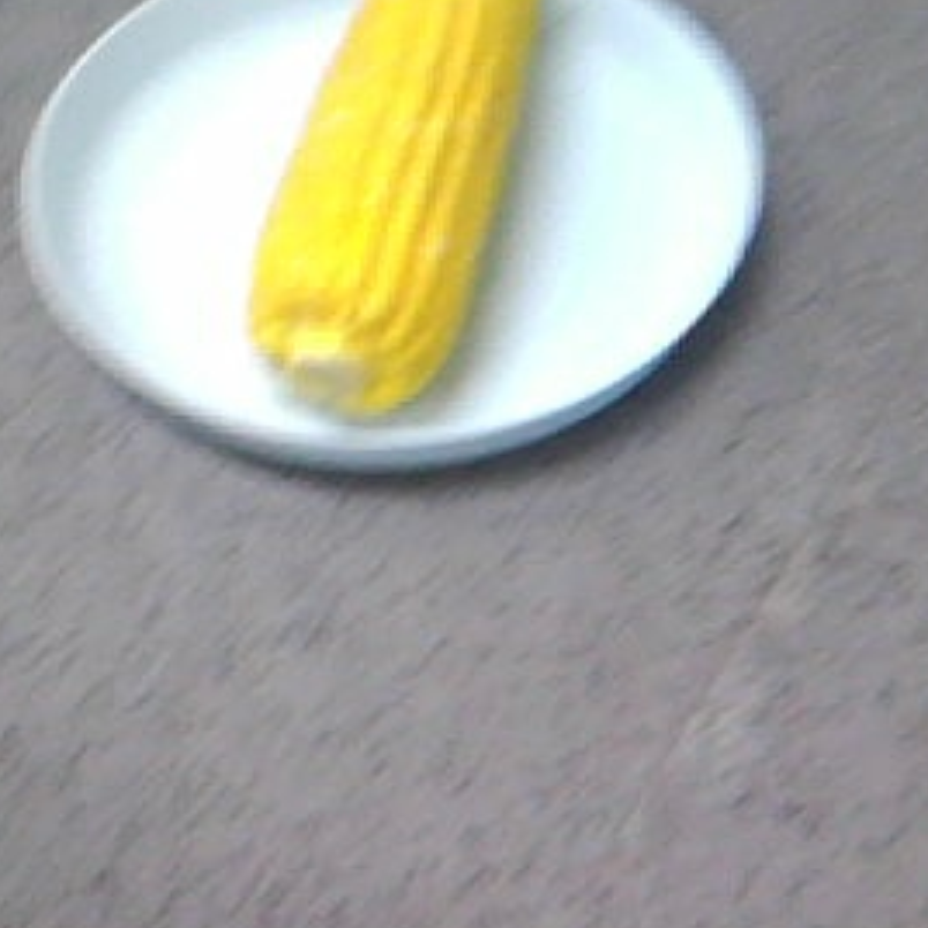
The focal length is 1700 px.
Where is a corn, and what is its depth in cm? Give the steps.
Pixel: (386, 195)
Opposite edges: (309, 114), (503, 179)
Size in pixels = √((503 − 309)² + (179 − 114)²) = 205 px
Physical size ≈ 4.9 cm
Distance from the camera = focal length × physical size ÷ size in pixels = 1700 × 4.9 ÷ 205 = 40.6 cm
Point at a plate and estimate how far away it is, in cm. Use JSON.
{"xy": [164, 140], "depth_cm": 46.2}
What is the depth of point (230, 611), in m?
0.39
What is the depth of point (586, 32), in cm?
48.3
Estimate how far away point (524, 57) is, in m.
0.45
